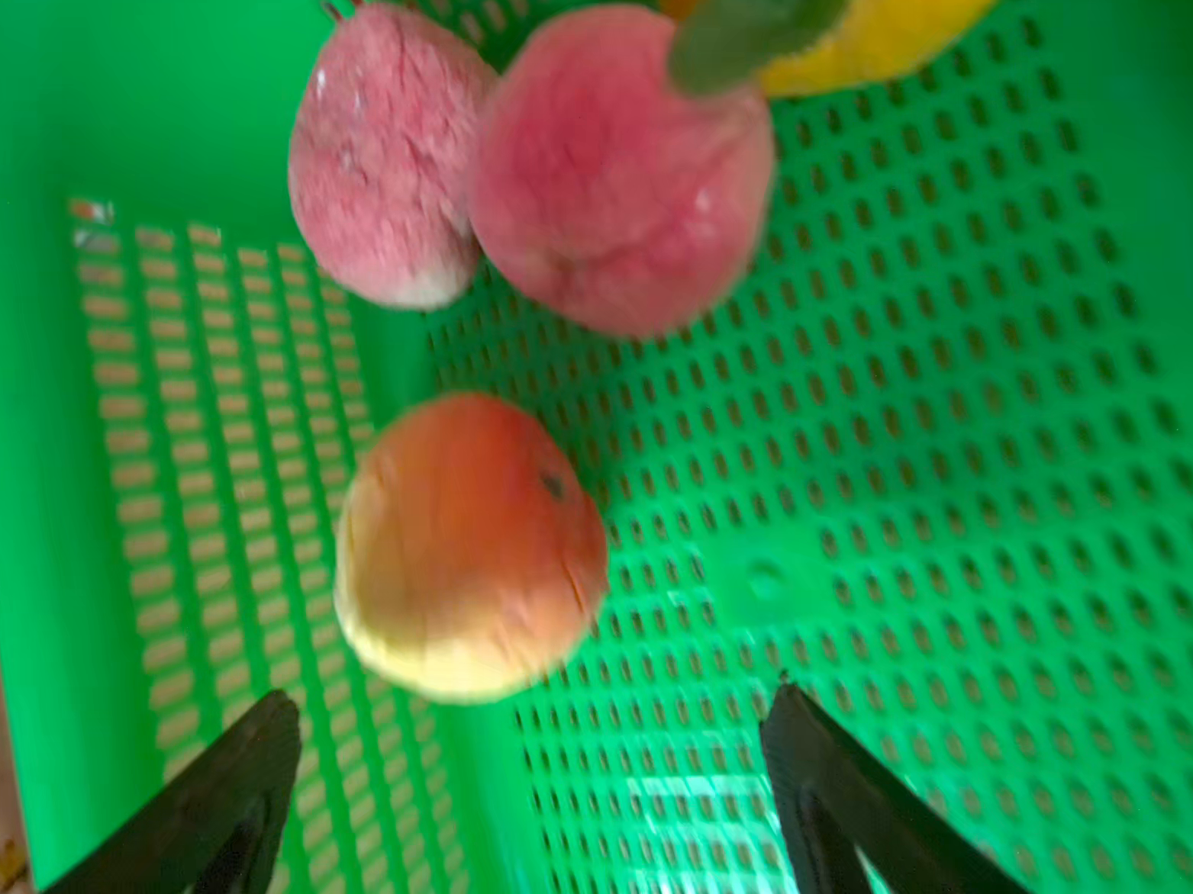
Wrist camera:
Q1. What's the minimum gripper opening that fits around the peach near 619,174?
A1. Roughly 59 millimetres.

Q2. Looking at this photo, is the green basket near 934,479 or the peach near 619,174 farther from where the picture was taken?
A2. The green basket.

